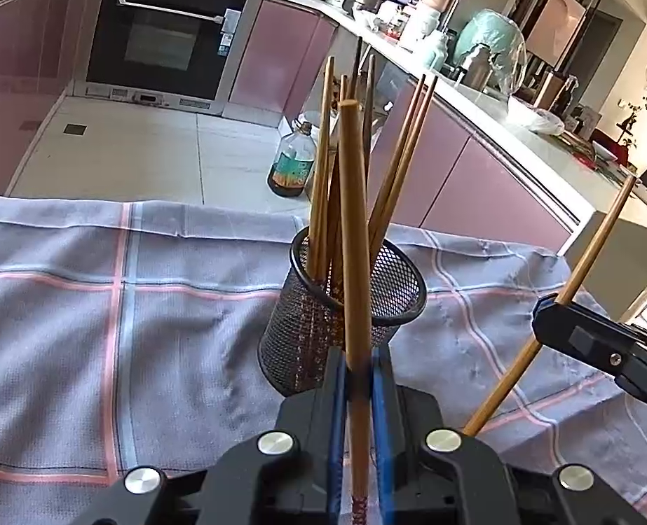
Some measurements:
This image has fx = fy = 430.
Query: Work out how far pixel (124, 499) is from the camera's viewpoint. [cm]
Result: 6.2 centimeters
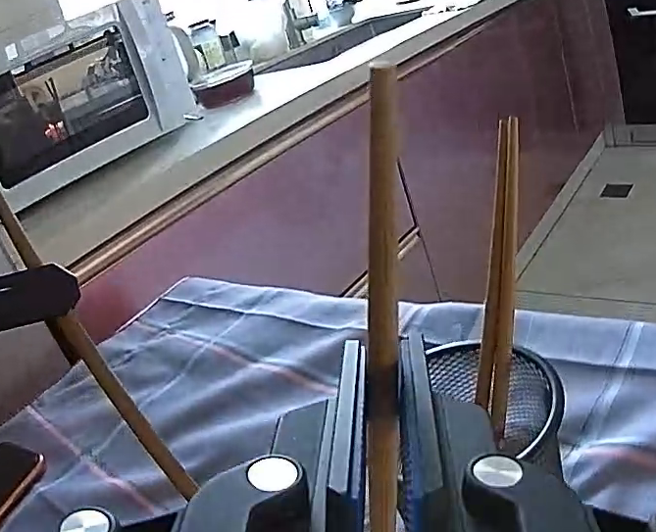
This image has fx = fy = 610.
Query: Work out how far pixel (359, 395) is from the camera's viewpoint. [cm]
Result: 10.4 centimeters
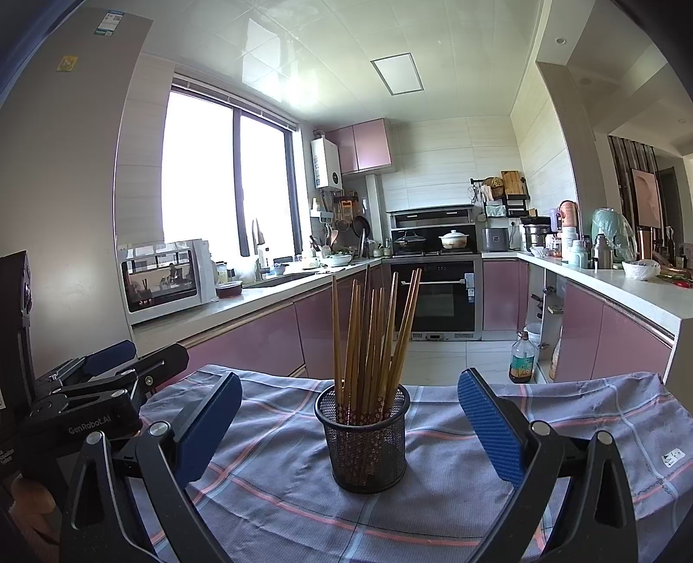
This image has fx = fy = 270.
Query: Work out how far pixel (283, 158) is from the camera's viewpoint. [cm]
Result: 220.7 centimeters
